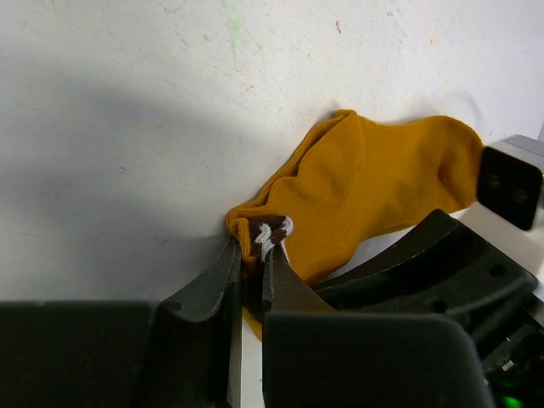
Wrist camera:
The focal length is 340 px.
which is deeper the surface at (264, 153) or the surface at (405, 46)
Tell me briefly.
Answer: The surface at (405, 46), I'd say.
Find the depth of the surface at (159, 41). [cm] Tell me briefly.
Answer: I'd say 10.8 centimetres.
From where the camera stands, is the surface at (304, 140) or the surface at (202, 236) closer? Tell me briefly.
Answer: The surface at (202, 236) is nearer.
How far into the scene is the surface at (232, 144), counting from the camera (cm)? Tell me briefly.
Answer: Its depth is about 13.9 centimetres.
